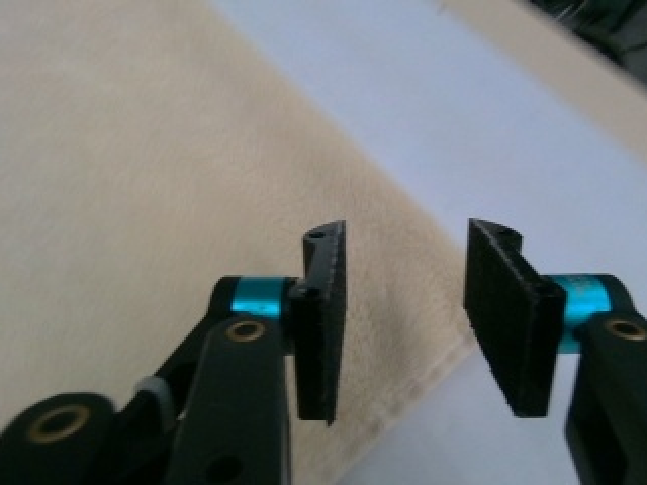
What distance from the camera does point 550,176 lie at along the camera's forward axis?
190mm

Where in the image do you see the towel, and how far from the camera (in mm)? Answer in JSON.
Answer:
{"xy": [116, 152], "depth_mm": 187}

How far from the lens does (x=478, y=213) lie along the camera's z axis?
0.585 feet

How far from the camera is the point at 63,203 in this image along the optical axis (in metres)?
0.174

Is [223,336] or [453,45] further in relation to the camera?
[453,45]

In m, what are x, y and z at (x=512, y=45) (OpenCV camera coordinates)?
(0.105, -0.109, 0.234)

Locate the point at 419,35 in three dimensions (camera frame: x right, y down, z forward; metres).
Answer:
(0.052, -0.112, 0.233)

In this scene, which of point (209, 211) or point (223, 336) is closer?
point (223, 336)

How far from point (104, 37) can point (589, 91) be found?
0.247 meters

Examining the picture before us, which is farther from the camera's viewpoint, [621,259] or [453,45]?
[453,45]

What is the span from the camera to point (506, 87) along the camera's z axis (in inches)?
8.52

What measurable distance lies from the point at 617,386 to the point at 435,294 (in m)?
0.106

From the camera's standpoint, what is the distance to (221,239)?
168 millimetres

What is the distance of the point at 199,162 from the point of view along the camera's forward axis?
0.185 meters

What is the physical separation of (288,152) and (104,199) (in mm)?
74

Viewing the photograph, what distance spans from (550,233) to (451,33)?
129 mm

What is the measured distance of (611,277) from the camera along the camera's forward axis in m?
0.077

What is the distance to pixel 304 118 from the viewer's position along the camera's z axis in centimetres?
20.0
